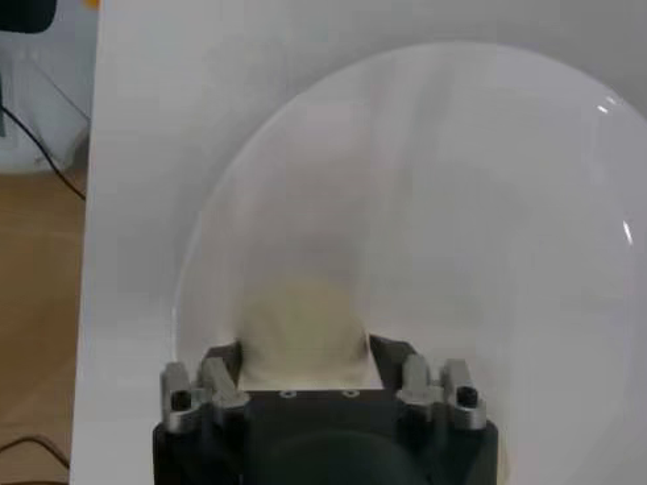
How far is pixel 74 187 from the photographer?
36.01 inches

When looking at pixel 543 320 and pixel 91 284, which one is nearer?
pixel 91 284

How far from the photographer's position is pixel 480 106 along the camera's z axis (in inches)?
9.64

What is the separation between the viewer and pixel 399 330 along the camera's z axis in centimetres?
25.6

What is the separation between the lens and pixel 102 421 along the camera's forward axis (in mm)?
235

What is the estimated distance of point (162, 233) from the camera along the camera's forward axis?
0.772 feet

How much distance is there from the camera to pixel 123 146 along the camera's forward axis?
23.0 cm

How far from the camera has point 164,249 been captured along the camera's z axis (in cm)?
23.6

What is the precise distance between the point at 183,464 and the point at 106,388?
0.439ft

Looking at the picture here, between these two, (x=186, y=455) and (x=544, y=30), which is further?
(x=544, y=30)

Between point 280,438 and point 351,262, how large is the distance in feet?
0.41

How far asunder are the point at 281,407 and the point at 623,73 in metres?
0.28

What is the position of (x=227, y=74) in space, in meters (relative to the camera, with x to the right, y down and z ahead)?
(-0.053, -0.093, 0.237)

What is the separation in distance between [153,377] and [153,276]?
58mm

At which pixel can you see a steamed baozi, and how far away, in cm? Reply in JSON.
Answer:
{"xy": [306, 330], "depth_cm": 23.6}

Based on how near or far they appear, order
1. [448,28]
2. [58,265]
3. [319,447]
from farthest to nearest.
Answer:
[58,265] > [448,28] > [319,447]

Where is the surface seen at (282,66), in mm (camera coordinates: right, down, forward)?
(-23, -98, 242)

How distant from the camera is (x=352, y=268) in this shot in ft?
0.81
